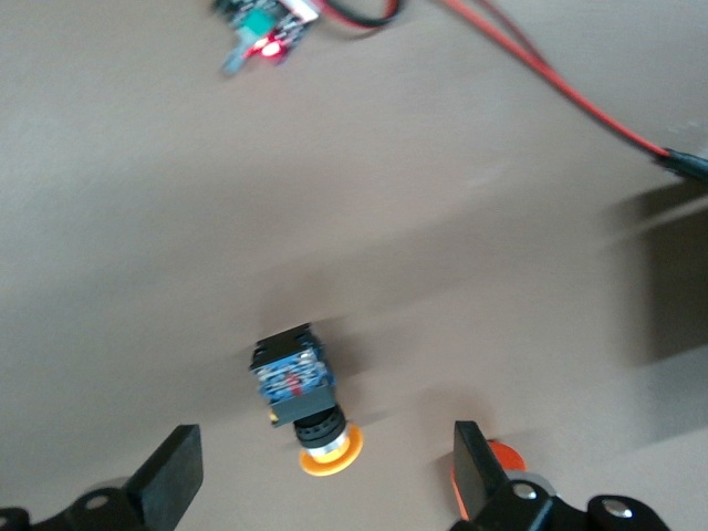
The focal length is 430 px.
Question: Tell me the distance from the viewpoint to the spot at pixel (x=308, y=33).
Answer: 18.9 centimeters

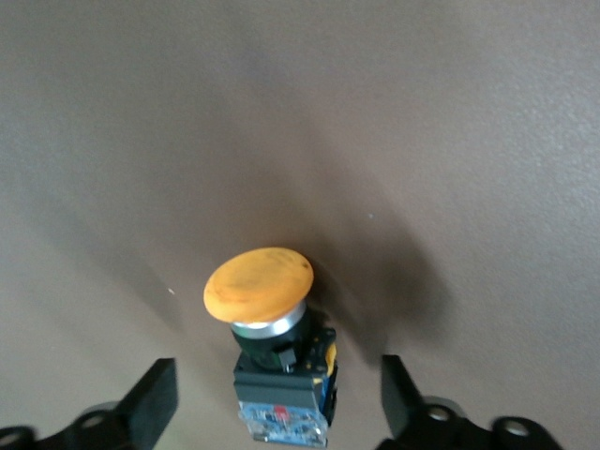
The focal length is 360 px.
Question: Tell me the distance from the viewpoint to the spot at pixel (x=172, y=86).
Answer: 12.4 centimeters

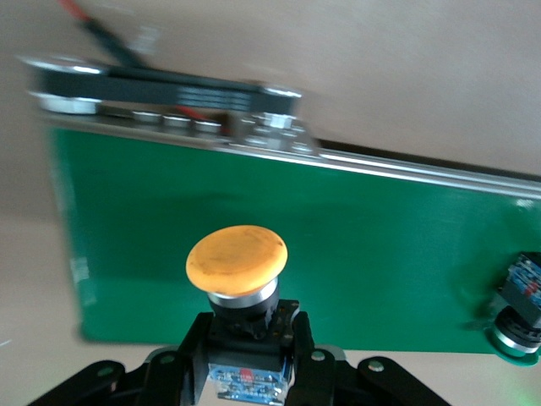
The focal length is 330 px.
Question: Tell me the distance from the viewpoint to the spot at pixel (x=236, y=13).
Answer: 18.9 centimeters

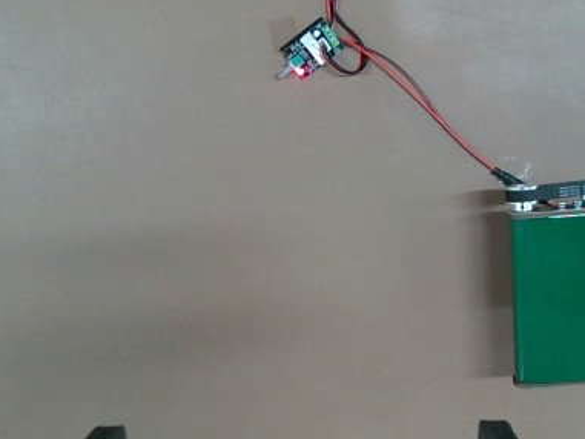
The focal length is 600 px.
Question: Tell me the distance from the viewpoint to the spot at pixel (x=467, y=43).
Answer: 53.6 centimeters

